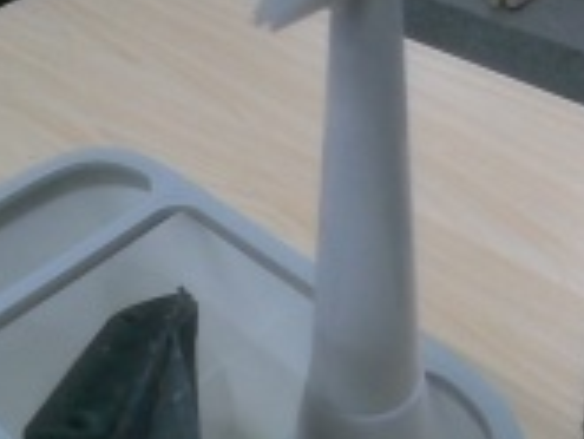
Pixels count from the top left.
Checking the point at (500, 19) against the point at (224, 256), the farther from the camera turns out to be the point at (500, 19).
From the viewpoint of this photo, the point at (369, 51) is 3.2 in away.
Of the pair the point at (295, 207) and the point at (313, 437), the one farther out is the point at (295, 207).
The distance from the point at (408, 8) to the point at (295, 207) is 55.3 in.
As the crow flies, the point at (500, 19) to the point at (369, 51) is 64.5 in.
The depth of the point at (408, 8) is 65.9 in.
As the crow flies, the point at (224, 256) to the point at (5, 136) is 10.1 in.
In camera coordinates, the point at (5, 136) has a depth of 16.3 in.
